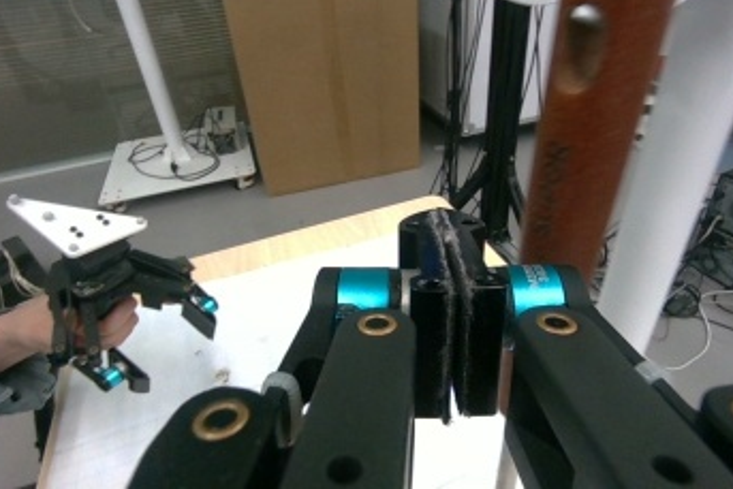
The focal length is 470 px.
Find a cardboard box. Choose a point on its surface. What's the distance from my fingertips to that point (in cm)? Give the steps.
Where the fingertips would meet: at (426, 258), depth: about 11.2 cm
Cardboard box: at (323, 73), depth: about 186.0 cm
Forward = object depth - fingertip depth = 186.0 - 11.2 = 174.8 cm
Right of the fingertips: about -27.2 cm
Down from the fingertips: about -64.0 cm
Distance = sqrt(forward^2 + right^2 + down^2) = sqrt(174.8^2 + (-27.2)^2 + (-64.0)^2) = 188.1 cm
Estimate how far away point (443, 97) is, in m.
2.334
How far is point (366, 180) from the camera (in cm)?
214.9
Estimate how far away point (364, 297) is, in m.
0.084
